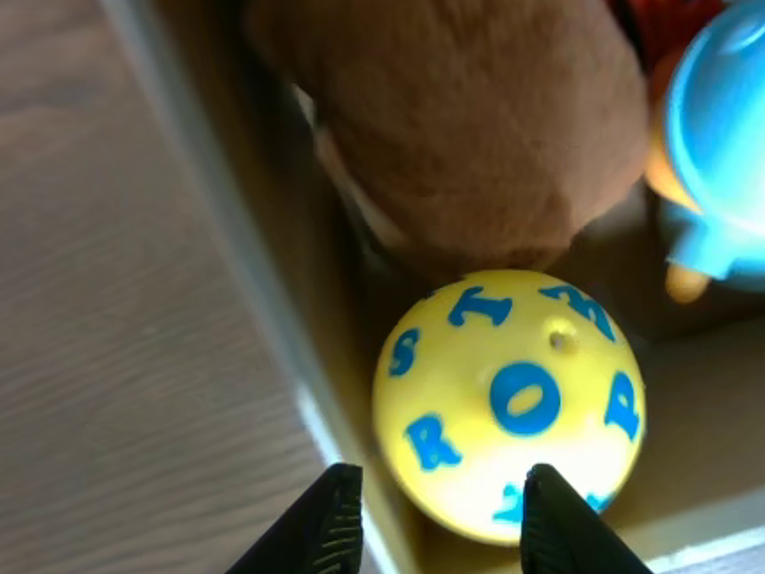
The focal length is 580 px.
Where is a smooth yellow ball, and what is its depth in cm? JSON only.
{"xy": [507, 375], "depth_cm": 11.5}
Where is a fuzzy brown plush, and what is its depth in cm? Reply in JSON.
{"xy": [465, 68], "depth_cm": 11.7}
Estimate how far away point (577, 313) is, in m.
0.123
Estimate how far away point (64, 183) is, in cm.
20.7
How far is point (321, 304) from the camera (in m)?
0.139
